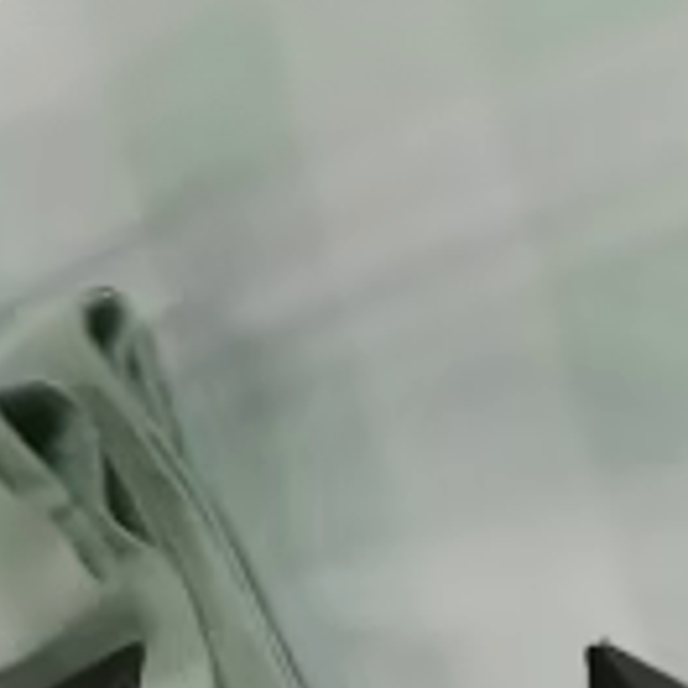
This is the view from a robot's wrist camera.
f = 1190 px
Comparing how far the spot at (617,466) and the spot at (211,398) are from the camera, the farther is the spot at (211,398).
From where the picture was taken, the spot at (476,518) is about 21.9 cm away.
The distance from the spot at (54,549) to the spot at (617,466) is 12.2 cm.
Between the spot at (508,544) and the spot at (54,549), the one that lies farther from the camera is the spot at (54,549).
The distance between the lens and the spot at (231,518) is 24.3 cm.
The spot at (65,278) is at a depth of 26.1 cm.
